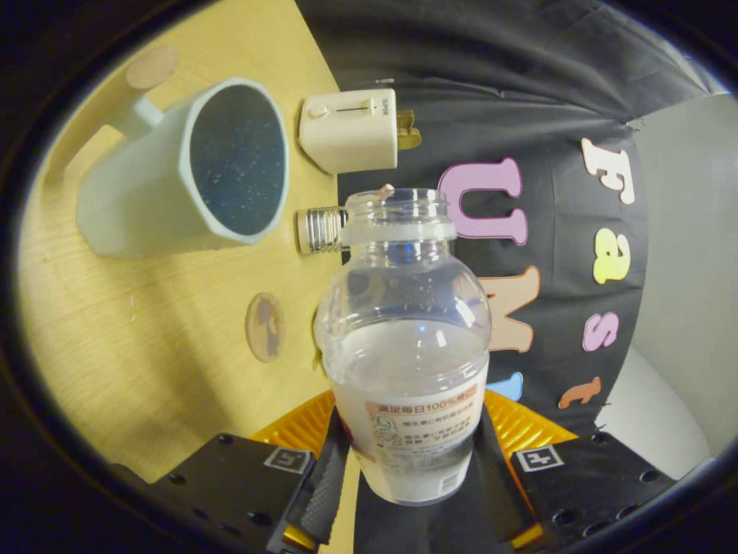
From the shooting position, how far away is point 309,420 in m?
0.104

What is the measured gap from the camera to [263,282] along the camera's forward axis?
28.9 cm

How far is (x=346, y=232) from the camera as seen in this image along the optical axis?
9.6 centimetres

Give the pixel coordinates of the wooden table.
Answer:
[158,370]

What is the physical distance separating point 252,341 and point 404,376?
0.211m

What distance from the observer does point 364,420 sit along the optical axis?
3.45 inches

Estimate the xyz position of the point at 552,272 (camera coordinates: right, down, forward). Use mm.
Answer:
(634, -23, 779)

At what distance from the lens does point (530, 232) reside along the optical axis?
2.515ft

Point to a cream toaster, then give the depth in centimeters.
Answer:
[350, 130], 35.3 centimeters

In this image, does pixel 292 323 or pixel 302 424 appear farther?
pixel 292 323

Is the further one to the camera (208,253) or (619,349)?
(619,349)

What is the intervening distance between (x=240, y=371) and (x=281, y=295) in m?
0.136

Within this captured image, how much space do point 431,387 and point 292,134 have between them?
0.431 metres

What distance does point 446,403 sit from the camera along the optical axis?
79mm

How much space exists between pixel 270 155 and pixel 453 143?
83.4 centimetres

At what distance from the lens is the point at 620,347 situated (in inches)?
32.59

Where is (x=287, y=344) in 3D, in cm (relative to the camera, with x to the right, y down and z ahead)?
(-10.6, 9.5, 32.1)

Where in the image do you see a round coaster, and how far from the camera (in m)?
(265, 327), 0.273 m

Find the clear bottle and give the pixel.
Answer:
(407, 344)

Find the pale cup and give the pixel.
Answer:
(186,173)

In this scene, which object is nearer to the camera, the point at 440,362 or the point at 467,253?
the point at 440,362

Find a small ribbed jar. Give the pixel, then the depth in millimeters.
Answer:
[321, 229], 396 millimeters

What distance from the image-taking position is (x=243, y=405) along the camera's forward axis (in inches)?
7.83
